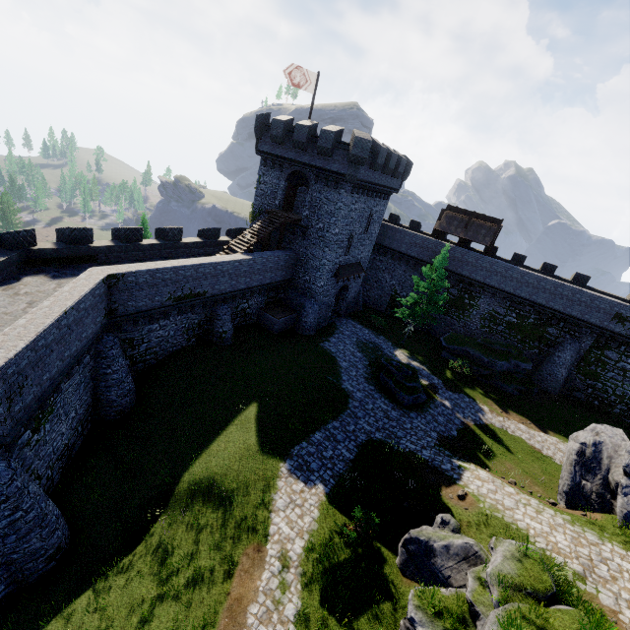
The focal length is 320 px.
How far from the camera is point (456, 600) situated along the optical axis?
10547 mm

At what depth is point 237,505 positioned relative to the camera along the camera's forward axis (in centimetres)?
1459

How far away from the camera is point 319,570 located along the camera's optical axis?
12445 mm

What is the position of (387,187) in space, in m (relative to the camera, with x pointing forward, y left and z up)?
(30.52, -7.01, 12.35)

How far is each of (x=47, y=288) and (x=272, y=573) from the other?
16.3 meters

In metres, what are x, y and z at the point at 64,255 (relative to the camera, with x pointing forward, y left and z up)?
(17.70, 14.08, 3.35)

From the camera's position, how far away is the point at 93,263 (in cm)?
1905

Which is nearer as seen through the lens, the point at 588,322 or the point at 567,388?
the point at 588,322

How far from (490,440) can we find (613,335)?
1766 cm

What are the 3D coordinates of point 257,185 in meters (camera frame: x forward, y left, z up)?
(30.39, 5.56, 12.49)

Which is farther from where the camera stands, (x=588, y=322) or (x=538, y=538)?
(x=588, y=322)

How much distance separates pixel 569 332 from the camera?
31016 millimetres

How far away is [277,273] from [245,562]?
2057cm

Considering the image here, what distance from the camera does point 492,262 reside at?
32.8m

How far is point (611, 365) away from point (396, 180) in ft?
88.8

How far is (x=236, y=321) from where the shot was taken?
89.0 ft

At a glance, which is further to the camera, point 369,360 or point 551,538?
point 369,360

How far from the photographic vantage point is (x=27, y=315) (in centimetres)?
1159

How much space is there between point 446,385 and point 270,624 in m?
21.8

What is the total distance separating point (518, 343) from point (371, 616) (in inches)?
1207

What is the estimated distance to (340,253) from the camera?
29406 millimetres

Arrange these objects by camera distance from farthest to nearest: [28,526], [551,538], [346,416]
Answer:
[346,416] > [551,538] > [28,526]

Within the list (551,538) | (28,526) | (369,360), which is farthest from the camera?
(369,360)
